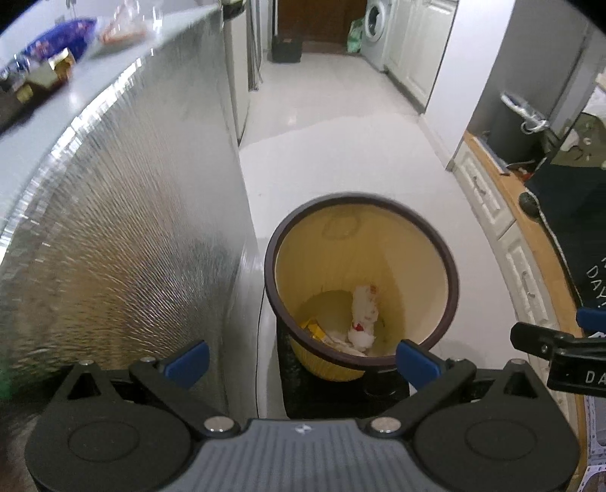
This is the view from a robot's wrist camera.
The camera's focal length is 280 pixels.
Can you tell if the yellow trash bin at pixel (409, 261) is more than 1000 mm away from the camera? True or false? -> false
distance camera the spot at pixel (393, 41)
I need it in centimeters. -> 150.4
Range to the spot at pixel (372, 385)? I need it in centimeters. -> 51.3
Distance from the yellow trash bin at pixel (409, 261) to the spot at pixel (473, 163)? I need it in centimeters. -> 97.5
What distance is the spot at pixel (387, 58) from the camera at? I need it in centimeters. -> 168.8
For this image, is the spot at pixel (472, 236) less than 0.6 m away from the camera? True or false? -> false
